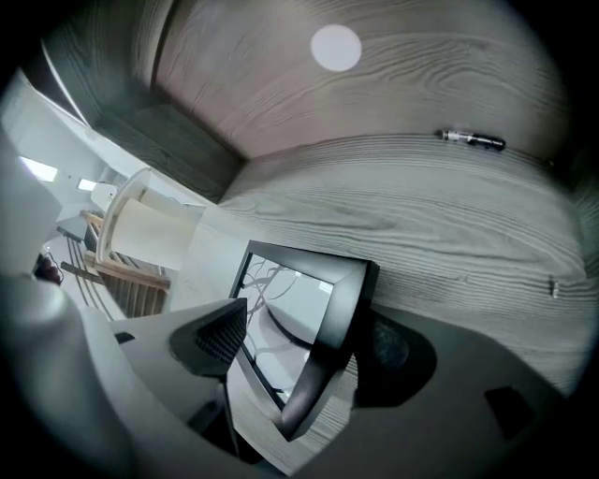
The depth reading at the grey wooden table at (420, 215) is 0.099 m.
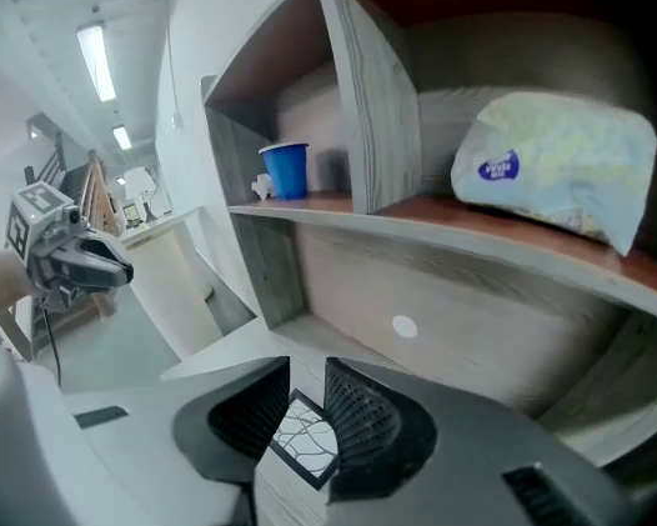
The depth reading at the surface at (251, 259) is 0.409 m.
